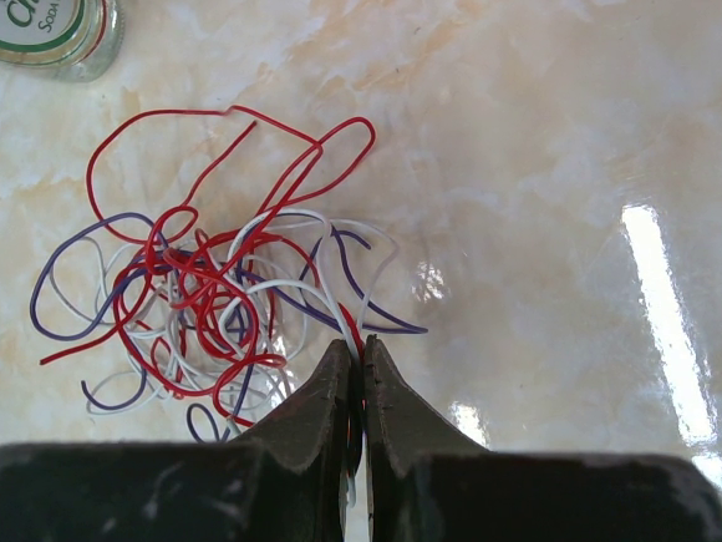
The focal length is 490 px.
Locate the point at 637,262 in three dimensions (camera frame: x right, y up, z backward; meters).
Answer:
(0.102, 0.003, -0.176)

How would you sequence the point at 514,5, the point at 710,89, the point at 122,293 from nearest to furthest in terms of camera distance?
the point at 710,89 < the point at 514,5 < the point at 122,293

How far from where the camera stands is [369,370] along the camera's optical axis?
117mm

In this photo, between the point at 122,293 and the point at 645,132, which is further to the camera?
the point at 122,293

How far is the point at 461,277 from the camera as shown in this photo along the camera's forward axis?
198mm

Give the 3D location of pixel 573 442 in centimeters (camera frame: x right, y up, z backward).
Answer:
(8.3, -6.7, -18.5)

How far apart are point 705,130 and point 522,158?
0.203ft

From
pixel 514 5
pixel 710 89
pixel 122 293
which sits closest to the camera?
pixel 710 89

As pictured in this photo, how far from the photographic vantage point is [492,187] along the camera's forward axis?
0.193 metres

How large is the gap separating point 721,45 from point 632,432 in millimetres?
141

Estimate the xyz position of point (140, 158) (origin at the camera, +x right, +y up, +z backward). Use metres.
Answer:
(-0.112, 0.057, -0.250)

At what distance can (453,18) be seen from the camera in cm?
19.5

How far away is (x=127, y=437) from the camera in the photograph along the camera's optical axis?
0.853ft

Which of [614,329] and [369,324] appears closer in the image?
[614,329]

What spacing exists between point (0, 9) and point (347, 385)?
20.7cm

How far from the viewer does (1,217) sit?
28.4cm

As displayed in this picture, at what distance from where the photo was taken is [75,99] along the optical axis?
262mm

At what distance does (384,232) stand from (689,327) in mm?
120

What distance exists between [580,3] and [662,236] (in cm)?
9.1

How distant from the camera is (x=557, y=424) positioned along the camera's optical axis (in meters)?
0.187

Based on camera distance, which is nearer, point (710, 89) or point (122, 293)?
point (710, 89)

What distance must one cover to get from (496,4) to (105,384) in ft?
0.863

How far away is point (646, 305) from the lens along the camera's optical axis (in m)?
0.175
